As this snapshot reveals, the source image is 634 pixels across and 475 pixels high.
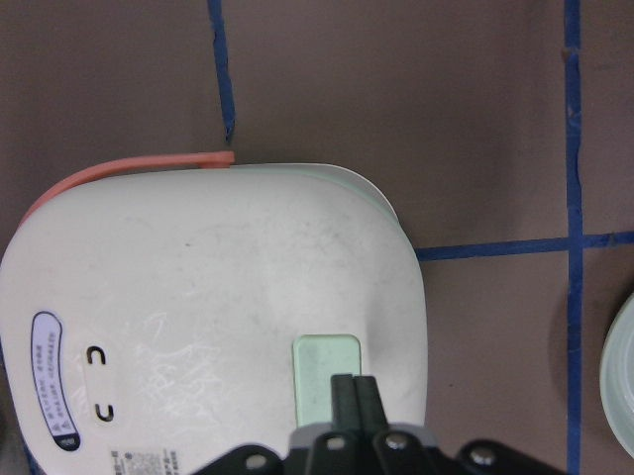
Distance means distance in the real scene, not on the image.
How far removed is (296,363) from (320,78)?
0.744 feet

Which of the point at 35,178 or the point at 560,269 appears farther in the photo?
the point at 35,178

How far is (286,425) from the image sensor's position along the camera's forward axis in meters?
0.181

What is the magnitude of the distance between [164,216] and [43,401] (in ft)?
0.325

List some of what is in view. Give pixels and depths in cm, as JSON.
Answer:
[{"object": "pale green button", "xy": [326, 364], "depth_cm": 17.4}]

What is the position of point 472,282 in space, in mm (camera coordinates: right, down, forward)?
(114, 37, 349)

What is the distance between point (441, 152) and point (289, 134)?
112 millimetres

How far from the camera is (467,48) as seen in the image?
0.316 meters

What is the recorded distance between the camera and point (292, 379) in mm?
176

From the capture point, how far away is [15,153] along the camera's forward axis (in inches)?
14.63

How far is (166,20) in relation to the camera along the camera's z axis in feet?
1.106

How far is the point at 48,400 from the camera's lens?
0.629ft

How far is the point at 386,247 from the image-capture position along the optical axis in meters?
0.173

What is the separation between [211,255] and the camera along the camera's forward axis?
0.171 m

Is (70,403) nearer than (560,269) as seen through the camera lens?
Yes

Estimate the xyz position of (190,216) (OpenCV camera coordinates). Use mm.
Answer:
(-50, -7, 173)

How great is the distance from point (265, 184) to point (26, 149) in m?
0.296

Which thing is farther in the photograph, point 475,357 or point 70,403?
point 475,357
